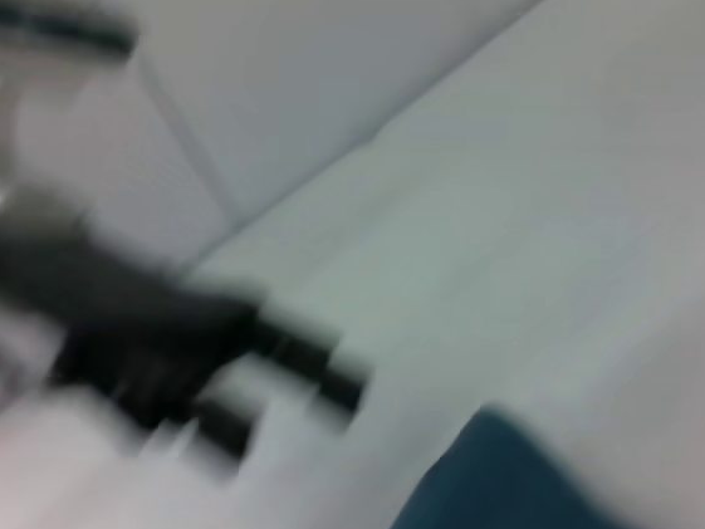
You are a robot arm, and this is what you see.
### Which lies at a shorter distance from the camera: the point at (327,258) or the point at (186,77)?
the point at (327,258)

### Which is closer to where the photo was taken from, the point at (622,215) or the point at (551,99)?
the point at (622,215)

### Is the point at (283,397) more in the foreground than the point at (302,253)? (Y/N)
Y

### Where along the depth axis is the point at (592,162), counting from the camera in cm?
57.1 cm

### Estimate the true distance between the point at (551,99) and the point at (592,162). [cm]
15.7 cm

